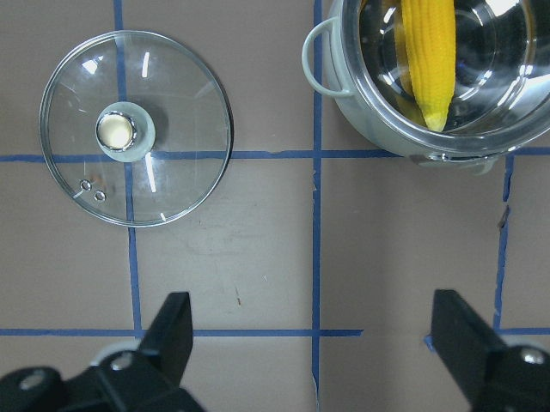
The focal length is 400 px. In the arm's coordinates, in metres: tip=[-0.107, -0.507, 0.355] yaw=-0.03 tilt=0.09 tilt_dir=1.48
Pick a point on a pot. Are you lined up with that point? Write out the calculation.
Pot: pixel (499, 106)
Spot straight below the gripper: (296, 201)
Error right in the image ~ 0.215 m
Error up in the image ~ 0.106 m
Image right, in the arm's axes = (cos(yaw), sin(yaw)) = (cos(-0.03), sin(-0.03)) = (1.000, -0.030)
Image up, in the arm's axes = (-sin(yaw), cos(yaw)) = (0.030, 1.000)
Move = error right * image right + error up * image up = 0.215 * (1.000, -0.030) + 0.106 * (0.030, 1.000) = (0.218, 0.100) m
Target = tip + move = (-0.107, -0.507) + (0.218, 0.100) = (0.111, -0.407) m
Length of the move = sqrt(0.218**2 + 0.100**2) = 0.240 m
Lined up (within 0.02 m)? 0.240 >= 0.02, so no
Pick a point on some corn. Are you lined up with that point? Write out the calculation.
Corn: pixel (428, 19)
Spot straight below the gripper: (296, 201)
Error right in the image ~ 0.128 m
Error up in the image ~ 0.188 m
Image right, in the arm's axes = (cos(yaw), sin(yaw)) = (cos(-0.03), sin(-0.03)) = (1.000, -0.030)
Image up, in the arm's axes = (-sin(yaw), cos(yaw)) = (0.030, 1.000)
Move = error right * image right + error up * image up = 0.128 * (1.000, -0.030) + 0.188 * (0.030, 1.000) = (0.134, 0.184) m
Target = tip + move = (-0.107, -0.507) + (0.134, 0.184) = (0.027, -0.323) m
Length of the move = sqrt(0.134**2 + 0.184**2) = 0.228 m
Lined up (within 0.02 m)? 0.228 >= 0.02, so no
